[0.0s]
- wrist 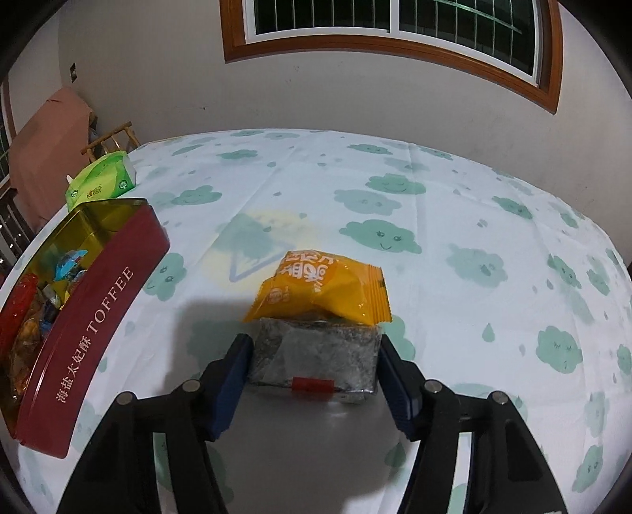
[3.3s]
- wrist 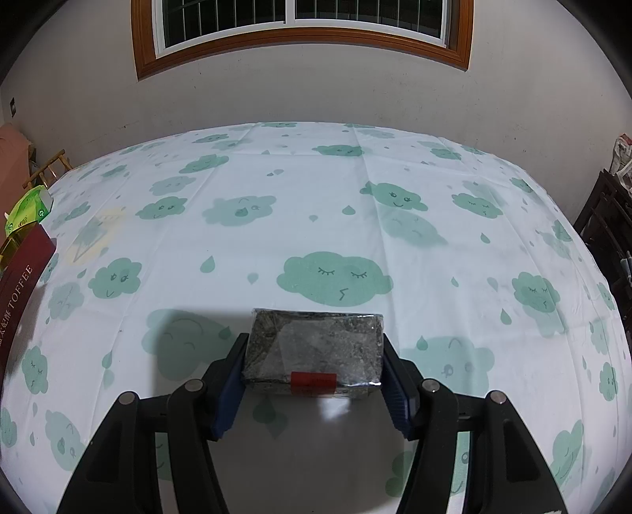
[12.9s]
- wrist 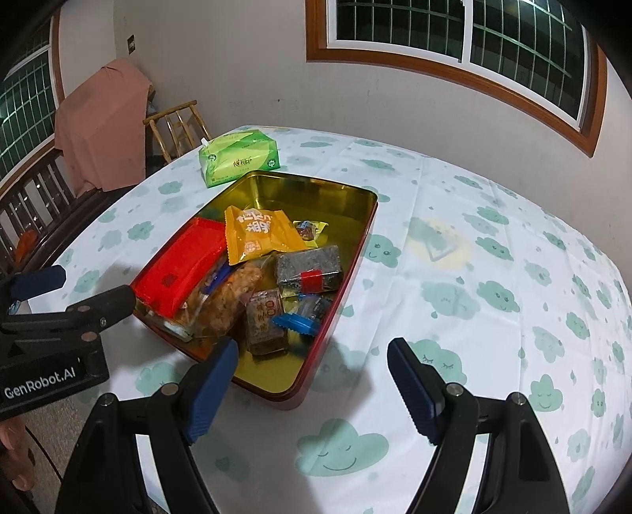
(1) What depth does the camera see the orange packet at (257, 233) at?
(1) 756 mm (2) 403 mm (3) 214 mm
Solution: 3
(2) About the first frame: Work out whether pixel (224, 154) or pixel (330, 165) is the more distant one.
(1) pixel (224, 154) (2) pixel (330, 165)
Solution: 1
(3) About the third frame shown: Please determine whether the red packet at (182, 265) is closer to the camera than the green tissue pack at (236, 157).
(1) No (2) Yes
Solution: 2
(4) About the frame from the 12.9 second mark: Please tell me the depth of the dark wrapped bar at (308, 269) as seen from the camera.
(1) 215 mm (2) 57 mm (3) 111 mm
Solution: 1
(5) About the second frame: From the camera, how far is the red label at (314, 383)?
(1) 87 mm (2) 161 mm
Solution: 1
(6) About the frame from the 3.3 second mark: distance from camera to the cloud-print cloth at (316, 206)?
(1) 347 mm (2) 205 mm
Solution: 2
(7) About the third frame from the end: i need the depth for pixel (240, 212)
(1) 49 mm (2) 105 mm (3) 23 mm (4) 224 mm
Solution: 4
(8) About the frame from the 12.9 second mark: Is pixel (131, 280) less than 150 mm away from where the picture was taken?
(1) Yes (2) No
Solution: 2
